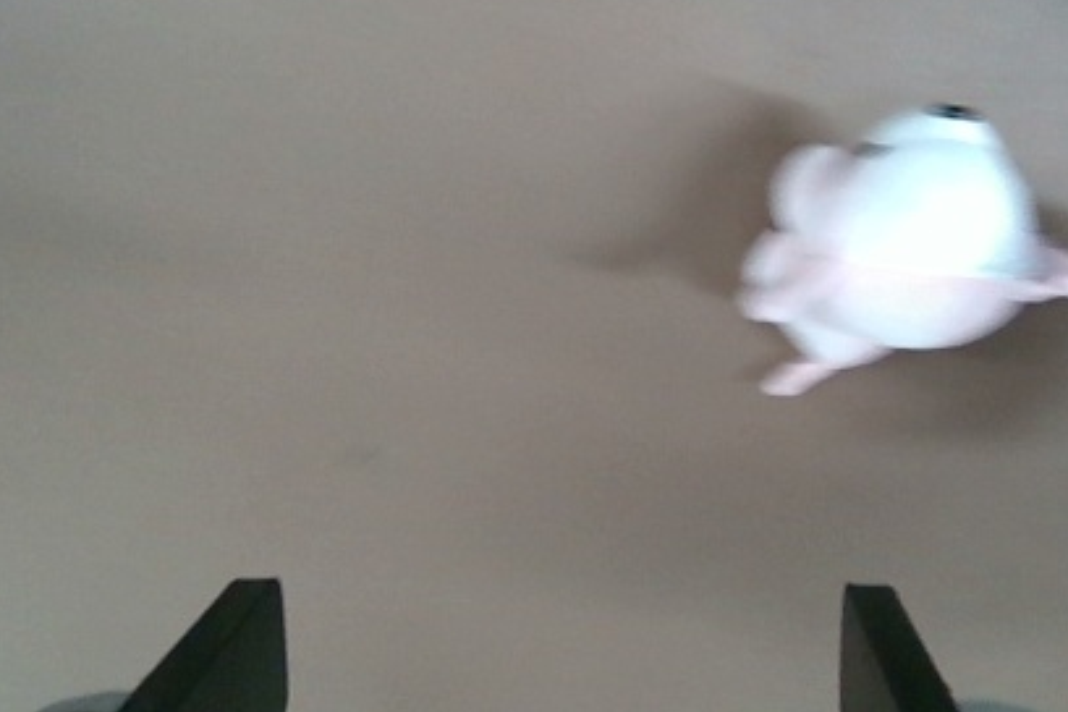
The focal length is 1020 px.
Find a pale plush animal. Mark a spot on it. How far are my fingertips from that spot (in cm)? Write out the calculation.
Where the fingertips would meet: at (562, 648), depth ≈ 16.4 cm
Pale plush animal: at (907, 242), depth ≈ 42.2 cm
Forward = object depth - fingertip depth = 42.2 - 16.4 = 25.8 cm
Right of the fingertips ≈ 12.7 cm
Down from the fingertips ≈ -7.2 cm
Total distance = sqrt(forward^2 + right^2 + down^2) = sqrt(25.8^2 + 12.7^2 + (-7.2)^2) = 29.6 cm
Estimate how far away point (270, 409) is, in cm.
57.3
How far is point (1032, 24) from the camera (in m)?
0.57
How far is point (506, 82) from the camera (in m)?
0.55
